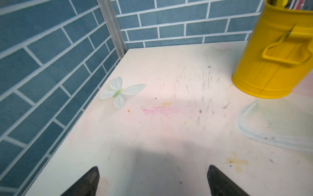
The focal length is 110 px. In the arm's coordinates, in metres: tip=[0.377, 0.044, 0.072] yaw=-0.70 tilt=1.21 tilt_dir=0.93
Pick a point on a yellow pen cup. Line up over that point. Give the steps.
Yellow pen cup: at (271, 59)
Where the gripper would land: (160, 182)
Error right in the picture ≈ 0.164 m
Error up in the picture ≈ 0.116 m
Picture right, in the arm's axes = (cos(yaw), sin(yaw)) = (cos(-0.70), sin(-0.70)) = (0.765, -0.644)
Picture up, in the arm's axes = (-sin(yaw), cos(yaw)) = (0.644, 0.765)
Move = error right × picture right + error up × picture up = 0.164 × (0.765, -0.644) + 0.116 × (0.644, 0.765) = (0.200, -0.017) m
Goal = tip + move = (0.377, 0.044) + (0.200, -0.017) = (0.577, 0.027) m
Length of the move = √(0.200² + (-0.017)²) = 0.201 m
Lined up already (within 0.02 m)? 0.201 ≥ 0.02, so no
